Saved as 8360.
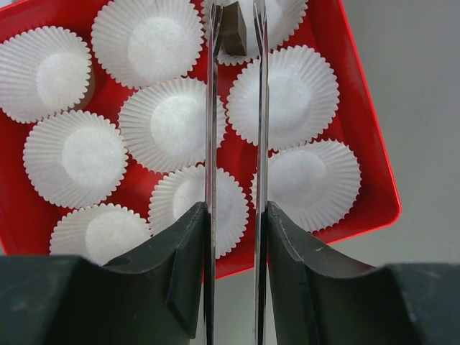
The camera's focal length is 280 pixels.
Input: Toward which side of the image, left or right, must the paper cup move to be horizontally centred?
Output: right
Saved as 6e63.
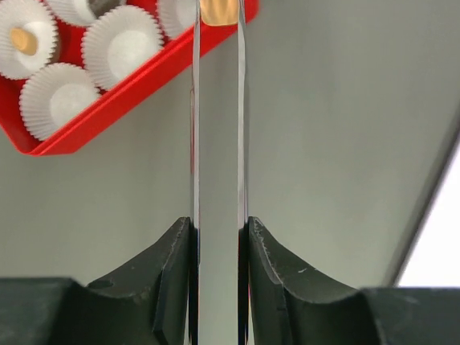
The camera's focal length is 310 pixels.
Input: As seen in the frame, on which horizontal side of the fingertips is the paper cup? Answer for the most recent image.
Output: left
